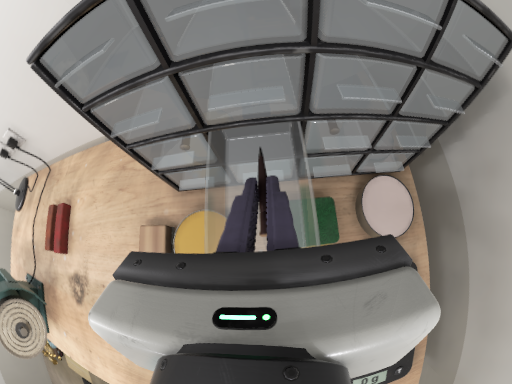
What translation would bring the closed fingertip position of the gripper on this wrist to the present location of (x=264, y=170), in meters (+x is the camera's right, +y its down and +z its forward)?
(0.002, -0.018, 0.005)

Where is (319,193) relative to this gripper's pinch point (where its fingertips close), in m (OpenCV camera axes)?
(0.091, 0.007, 0.086)

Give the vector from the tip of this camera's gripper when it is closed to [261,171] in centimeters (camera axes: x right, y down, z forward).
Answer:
(-0.1, -1.7, 0.4)

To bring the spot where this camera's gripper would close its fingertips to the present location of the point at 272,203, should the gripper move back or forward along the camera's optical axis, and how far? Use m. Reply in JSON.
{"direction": "back", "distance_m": 0.067}

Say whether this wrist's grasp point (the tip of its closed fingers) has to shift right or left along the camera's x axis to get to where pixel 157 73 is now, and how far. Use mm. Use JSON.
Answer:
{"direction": "left", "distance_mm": 75}

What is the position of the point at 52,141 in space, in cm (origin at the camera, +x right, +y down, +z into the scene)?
(-59.9, -14.9, 33.9)

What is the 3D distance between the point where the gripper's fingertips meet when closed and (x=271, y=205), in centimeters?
7.0

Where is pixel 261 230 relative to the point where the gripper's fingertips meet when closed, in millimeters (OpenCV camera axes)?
(-2, 43, -17)

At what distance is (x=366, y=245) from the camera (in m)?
0.070

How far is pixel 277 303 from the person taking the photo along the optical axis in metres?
0.053

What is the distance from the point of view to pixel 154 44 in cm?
8.4

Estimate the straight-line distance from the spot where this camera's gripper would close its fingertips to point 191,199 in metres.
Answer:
0.160

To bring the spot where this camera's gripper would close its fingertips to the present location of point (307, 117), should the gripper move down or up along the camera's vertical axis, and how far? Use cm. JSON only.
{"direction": "up", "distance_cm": 6.2}

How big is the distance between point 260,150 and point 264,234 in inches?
3.82

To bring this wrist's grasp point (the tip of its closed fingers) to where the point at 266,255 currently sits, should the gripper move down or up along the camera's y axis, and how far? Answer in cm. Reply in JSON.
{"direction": "down", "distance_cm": 3.0}

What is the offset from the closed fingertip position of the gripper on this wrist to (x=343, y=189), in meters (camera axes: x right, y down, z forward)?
(0.132, 0.001, 0.083)

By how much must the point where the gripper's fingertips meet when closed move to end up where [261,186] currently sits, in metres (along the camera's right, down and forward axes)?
(-0.002, -0.001, -0.002)

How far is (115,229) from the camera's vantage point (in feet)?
1.041
